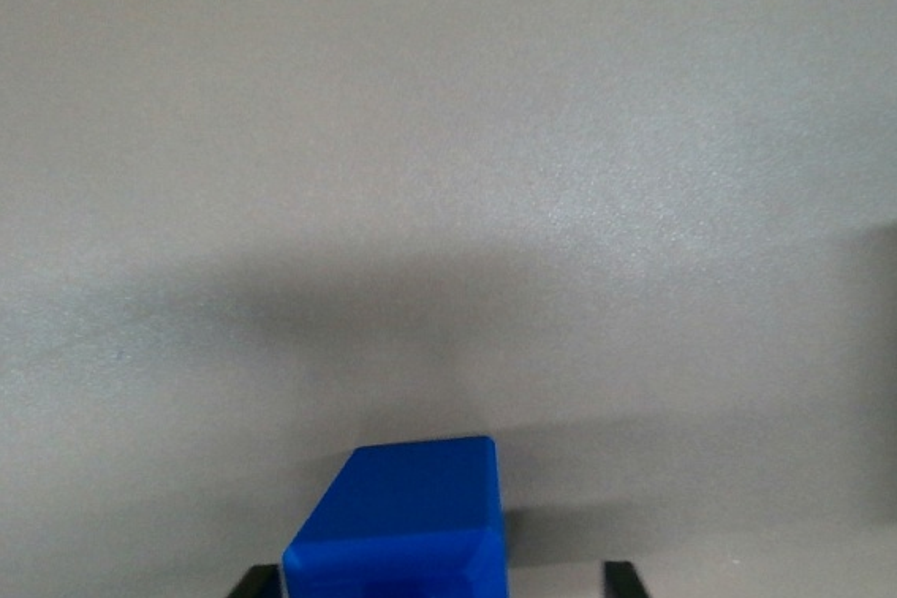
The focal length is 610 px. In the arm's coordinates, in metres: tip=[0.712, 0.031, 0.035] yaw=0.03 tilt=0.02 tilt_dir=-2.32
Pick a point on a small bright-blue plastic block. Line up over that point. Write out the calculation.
Small bright-blue plastic block: at (396, 560)
Spot straight below the gripper: (448, 564)
Offset right in the picture ≈ -0.008 m
Offset up in the picture ≈ 0.015 m
Picture right, in the arm's axes = (cos(yaw), sin(yaw)) = (cos(0.03), sin(0.03)) = (1.000, 0.030)
Picture up, in the arm's axes = (-sin(yaw), cos(yaw)) = (-0.030, 1.000)
Move = offset right × picture right + offset up × picture up = -0.008 × (1.000, 0.030) + 0.015 × (-0.030, 1.000) = (-0.008, 0.015) m
Target = tip + move = (0.712, 0.031) + (-0.008, 0.015) = (0.704, 0.046) m
Length of the move = √((-0.008)² + 0.015²) = 0.017 m
Lined up already (within 0.02 m)? 0.017 < 0.02, so yes
